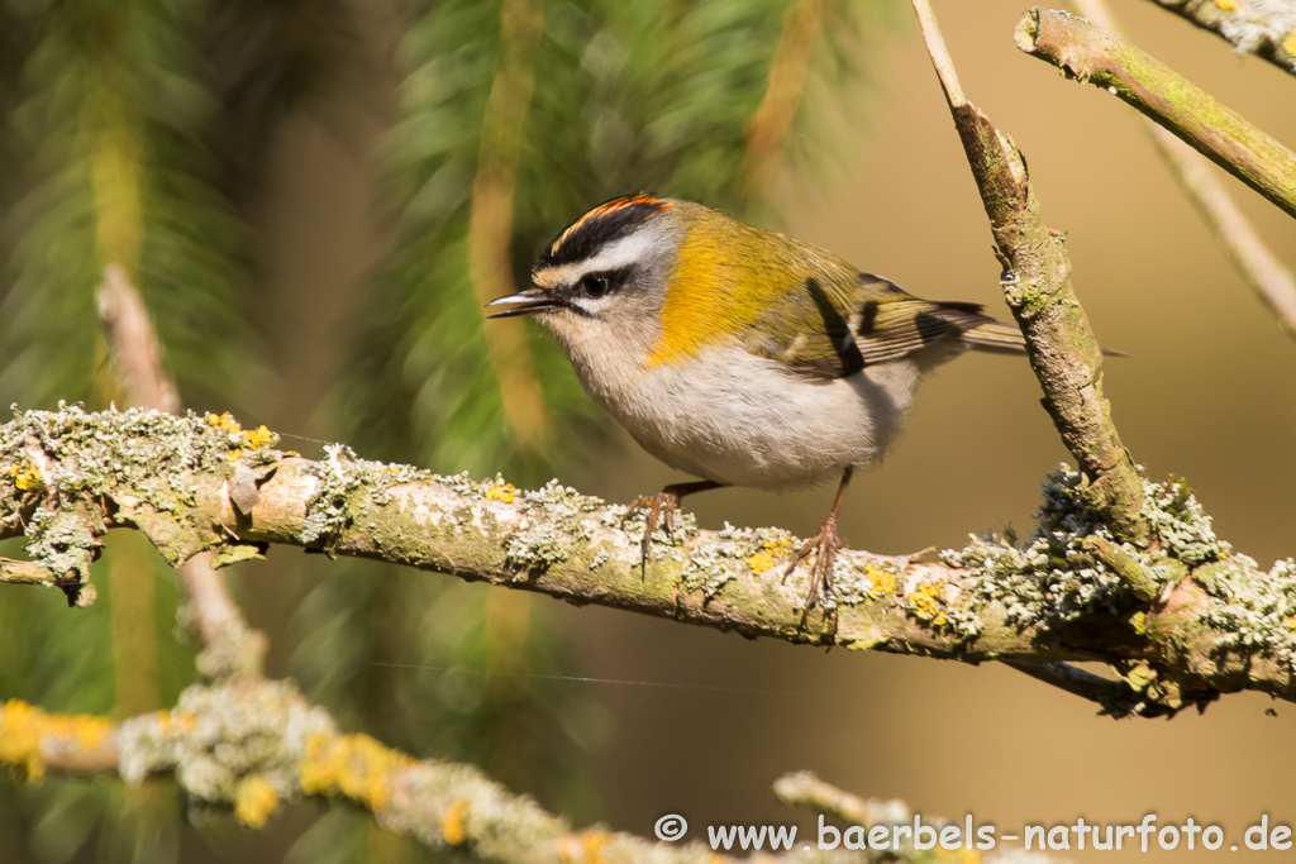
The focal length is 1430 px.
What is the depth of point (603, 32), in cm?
19.3
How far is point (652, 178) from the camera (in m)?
0.20
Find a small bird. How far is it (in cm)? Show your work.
Location: (743, 349)
Edges: (533, 280), (1023, 349)
Size in pixels = √((1023 − 533)² + (349 − 280)²) = 495 px
Physical size ≈ 8.1 cm
Depth = focal length × physical size / size in pixels = 1430 × 8.1 / 495 = 23.4 cm
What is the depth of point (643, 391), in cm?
22.0
